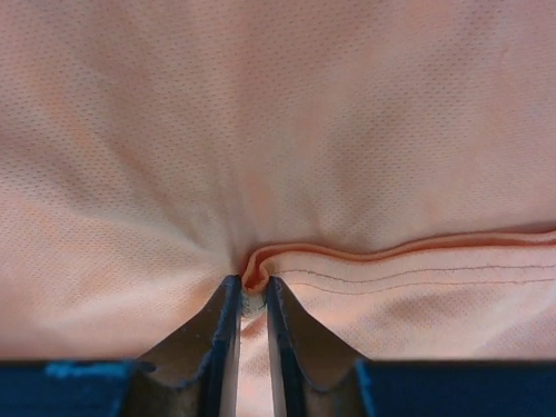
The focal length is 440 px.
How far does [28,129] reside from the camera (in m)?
0.11

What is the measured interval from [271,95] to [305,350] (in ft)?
0.21

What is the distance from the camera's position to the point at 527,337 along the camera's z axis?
0.19 m

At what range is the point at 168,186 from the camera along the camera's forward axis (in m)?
0.13

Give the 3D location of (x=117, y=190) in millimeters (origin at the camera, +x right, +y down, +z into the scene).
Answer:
(-47, -5, 125)

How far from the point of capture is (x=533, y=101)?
0.12 m

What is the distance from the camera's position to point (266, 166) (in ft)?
0.41

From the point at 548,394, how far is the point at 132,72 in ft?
0.35

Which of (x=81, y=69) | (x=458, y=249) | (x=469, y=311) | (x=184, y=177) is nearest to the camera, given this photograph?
(x=81, y=69)

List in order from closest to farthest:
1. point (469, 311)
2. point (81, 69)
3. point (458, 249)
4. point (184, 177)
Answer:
point (81, 69) → point (184, 177) → point (458, 249) → point (469, 311)

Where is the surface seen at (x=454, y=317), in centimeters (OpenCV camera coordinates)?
(7.0, 4.3, 17.4)

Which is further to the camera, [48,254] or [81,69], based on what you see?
[48,254]

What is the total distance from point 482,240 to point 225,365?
10.6 centimetres

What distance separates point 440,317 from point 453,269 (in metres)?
0.03

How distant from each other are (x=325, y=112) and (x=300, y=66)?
0.01m

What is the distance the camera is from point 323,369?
7.2 centimetres

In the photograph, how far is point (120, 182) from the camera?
0.406 ft

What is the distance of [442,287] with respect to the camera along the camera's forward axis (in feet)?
0.54

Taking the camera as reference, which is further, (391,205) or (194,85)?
(391,205)

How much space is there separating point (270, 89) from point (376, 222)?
5.7 cm

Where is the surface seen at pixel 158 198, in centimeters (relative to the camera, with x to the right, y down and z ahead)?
(-3.6, -0.3, 12.9)

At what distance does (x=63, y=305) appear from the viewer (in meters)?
0.16
